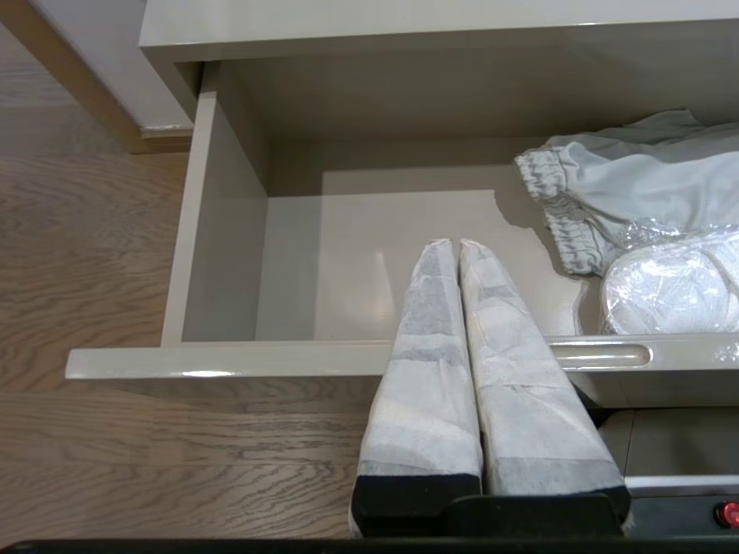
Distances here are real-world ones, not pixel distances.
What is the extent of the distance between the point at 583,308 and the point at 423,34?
305 millimetres

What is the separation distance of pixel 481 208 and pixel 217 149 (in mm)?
279

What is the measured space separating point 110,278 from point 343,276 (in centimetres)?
69.8

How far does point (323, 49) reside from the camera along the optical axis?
1.294 ft

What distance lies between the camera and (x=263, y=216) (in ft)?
1.866

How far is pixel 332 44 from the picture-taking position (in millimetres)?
389

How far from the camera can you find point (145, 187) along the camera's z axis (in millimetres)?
1108

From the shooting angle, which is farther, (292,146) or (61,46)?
(61,46)

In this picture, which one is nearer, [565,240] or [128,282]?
[565,240]

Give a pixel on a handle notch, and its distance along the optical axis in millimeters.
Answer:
(596,356), 283 millimeters

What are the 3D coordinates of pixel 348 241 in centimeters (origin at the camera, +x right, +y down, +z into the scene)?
(-2.2, -3.8, 55.6)

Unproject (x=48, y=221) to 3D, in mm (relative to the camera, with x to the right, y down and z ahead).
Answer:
(-674, -115, 1110)

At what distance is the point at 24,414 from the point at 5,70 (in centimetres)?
85.4

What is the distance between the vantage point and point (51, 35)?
85.8cm

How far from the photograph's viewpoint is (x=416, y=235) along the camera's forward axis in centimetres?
55.0

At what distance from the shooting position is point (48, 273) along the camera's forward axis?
1067mm

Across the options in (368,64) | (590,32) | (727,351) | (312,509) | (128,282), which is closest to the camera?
(727,351)

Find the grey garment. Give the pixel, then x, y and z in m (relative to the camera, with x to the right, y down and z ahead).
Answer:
(648, 178), at (0.287, -0.102, 0.492)

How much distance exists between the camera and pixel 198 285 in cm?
40.6
